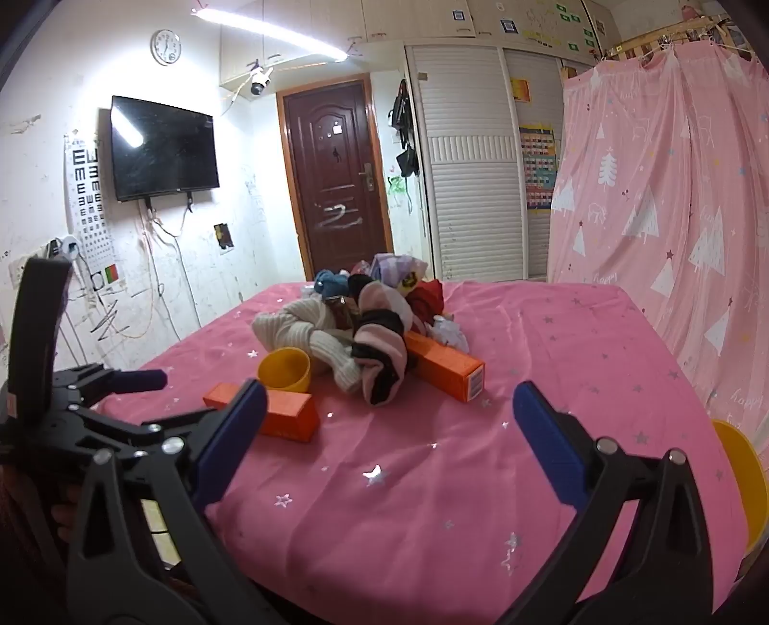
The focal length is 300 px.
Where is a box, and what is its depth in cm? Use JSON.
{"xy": [450, 369], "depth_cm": 19.4}
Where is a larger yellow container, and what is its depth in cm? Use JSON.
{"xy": [284, 369], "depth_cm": 22.0}
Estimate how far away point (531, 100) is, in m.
1.73
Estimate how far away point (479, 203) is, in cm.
202.7
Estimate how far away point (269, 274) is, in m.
2.70
